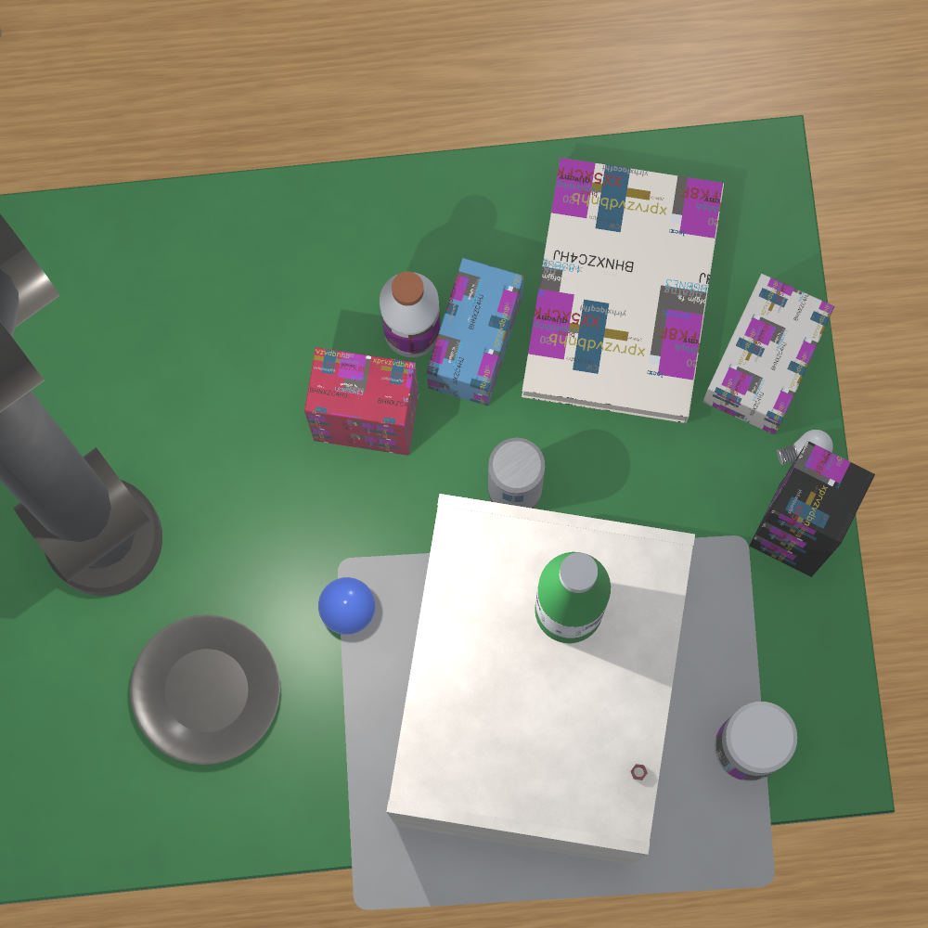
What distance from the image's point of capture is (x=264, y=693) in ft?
8.176

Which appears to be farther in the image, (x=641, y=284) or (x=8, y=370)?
(x=641, y=284)

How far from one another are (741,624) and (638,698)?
0.295 m

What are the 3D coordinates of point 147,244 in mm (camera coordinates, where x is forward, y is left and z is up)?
(2589, 319, 221)

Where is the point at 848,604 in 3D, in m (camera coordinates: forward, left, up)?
(2.517, -0.376, -0.138)

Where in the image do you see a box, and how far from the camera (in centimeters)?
(768, 354), 250.1 centimeters

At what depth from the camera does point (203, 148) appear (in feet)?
11.204

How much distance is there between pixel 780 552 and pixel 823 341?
230mm

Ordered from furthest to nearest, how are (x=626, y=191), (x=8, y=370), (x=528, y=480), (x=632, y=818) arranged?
(x=626, y=191)
(x=528, y=480)
(x=632, y=818)
(x=8, y=370)

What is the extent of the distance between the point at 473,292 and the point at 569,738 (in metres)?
0.487

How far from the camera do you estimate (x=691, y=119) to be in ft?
11.215

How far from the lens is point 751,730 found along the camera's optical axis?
2372 mm

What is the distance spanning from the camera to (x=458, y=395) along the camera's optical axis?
254.9 centimetres

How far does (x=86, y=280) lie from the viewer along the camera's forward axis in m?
2.583

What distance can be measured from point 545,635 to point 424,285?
14.98 inches

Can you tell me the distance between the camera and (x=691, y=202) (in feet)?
8.407

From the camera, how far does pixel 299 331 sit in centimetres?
257.1

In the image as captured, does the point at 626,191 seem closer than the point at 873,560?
Yes
